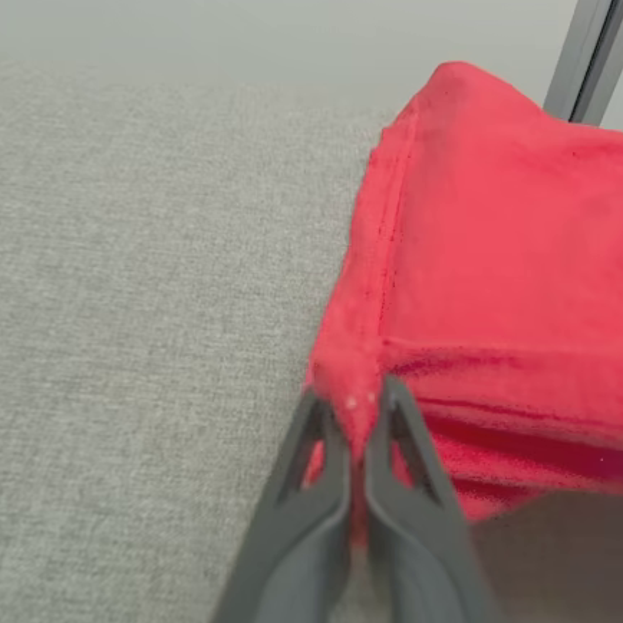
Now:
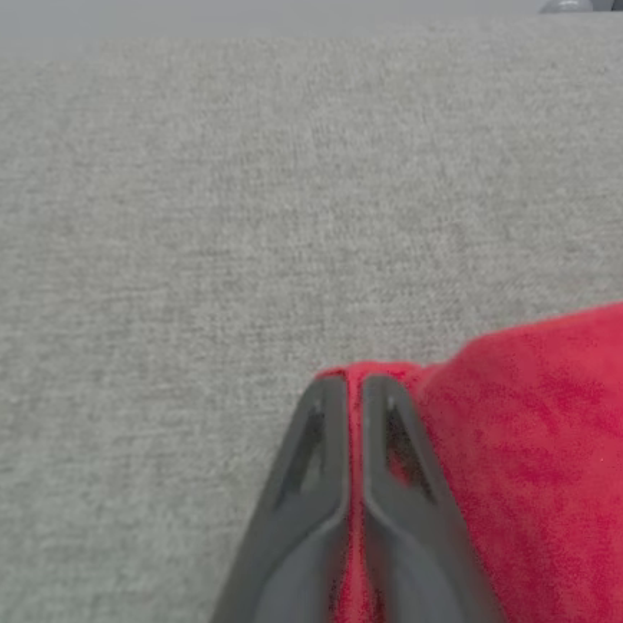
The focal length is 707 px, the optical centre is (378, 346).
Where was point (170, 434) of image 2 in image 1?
[291, 189]
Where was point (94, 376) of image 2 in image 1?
[260, 171]
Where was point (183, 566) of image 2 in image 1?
[297, 218]
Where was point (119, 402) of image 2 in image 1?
[270, 179]
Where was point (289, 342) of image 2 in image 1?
[339, 176]
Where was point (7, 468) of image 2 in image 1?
[228, 187]
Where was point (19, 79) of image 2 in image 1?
[208, 78]
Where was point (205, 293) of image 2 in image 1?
[305, 158]
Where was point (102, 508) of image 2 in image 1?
[266, 202]
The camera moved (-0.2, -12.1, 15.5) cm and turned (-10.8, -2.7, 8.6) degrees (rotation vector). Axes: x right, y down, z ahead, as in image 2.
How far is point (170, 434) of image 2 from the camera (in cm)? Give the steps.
Same point in image 1: (291, 189)
Lens distortion: small
With the camera's turn undone = (291, 189) rotated by (10.8, 2.7, -8.6) degrees = (286, 57)
Parallax in y = 57 - 434 = -377 px
Pixels from centre = 57 - 346 = -289 px
Depth = (focal length * move down - pixels from centre * move ahead) / parallax = (707 * (-12.1) - (-289) * 15.5) / (-377) = (-8554.7 - (-4479.5)) / (-377) = -4075.2 / (-377) = 10.8 cm
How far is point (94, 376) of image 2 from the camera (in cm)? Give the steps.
Same point in image 1: (260, 171)
Lens distortion: small
With the camera's turn undone = (260, 171) rotated by (10.8, 2.7, -8.6) degrees = (251, 42)
Parallax in y = 42 - 376 = -334 px
Pixels from centre = 42 - 346 = -304 px
Depth = (focal length * move down - pixels from centre * move ahead) / parallax = (707 * (-12.1) - (-304) * 15.5) / (-334) = (-8554.7 - (-4712)) / (-334) = -3842.7 / (-334) = 11.5 cm
